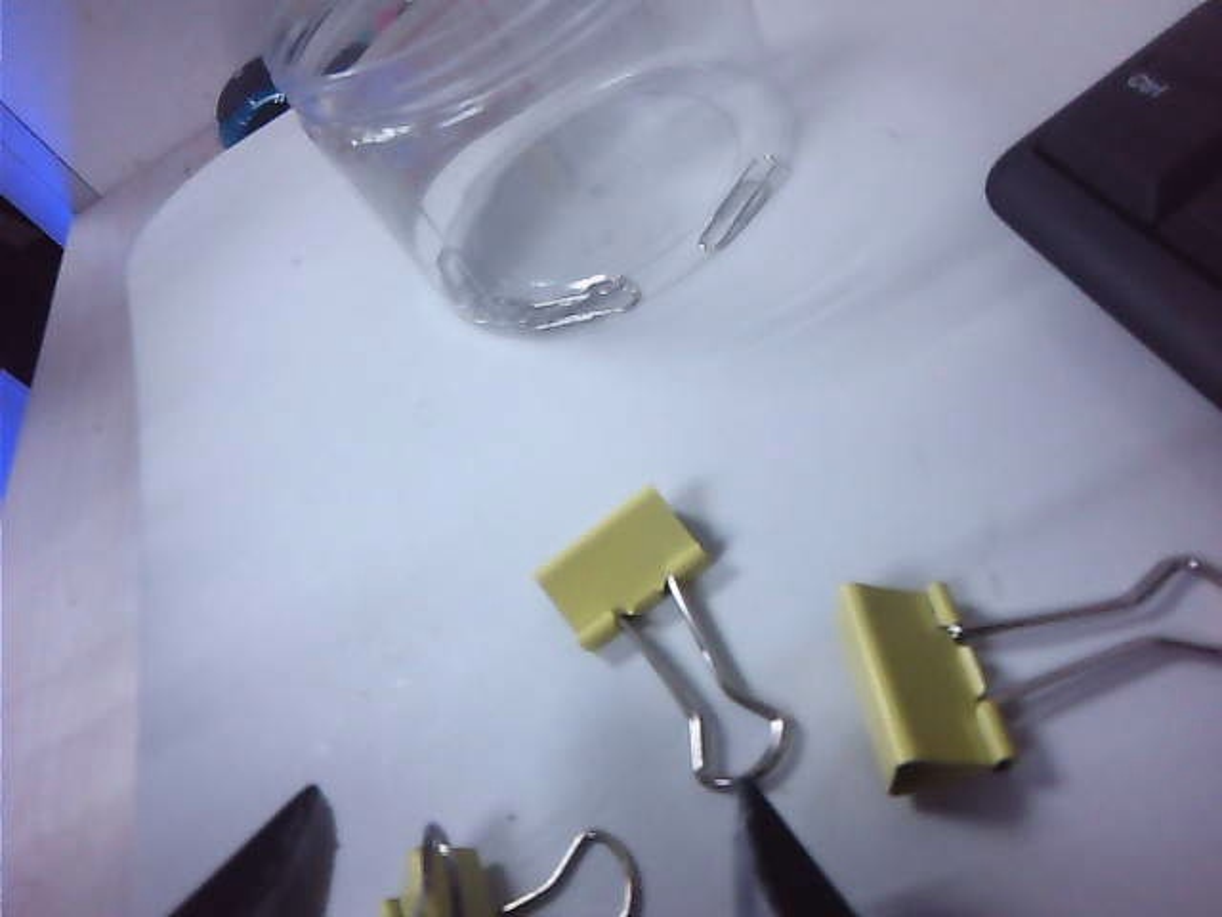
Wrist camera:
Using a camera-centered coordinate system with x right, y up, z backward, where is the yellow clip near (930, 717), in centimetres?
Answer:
(3.8, -3.3, -10.8)
